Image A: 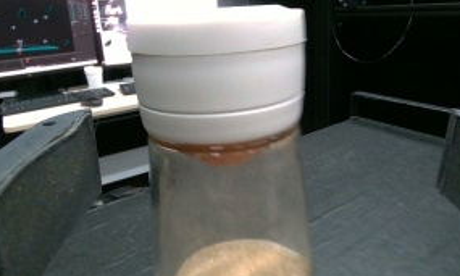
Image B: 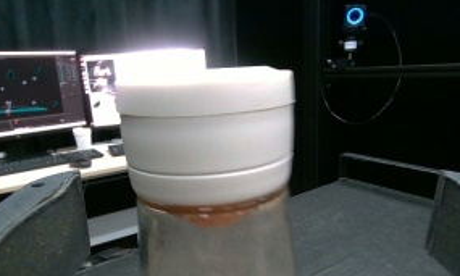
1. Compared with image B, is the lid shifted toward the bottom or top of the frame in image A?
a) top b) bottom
a) top
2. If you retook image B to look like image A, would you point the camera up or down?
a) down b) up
a) down
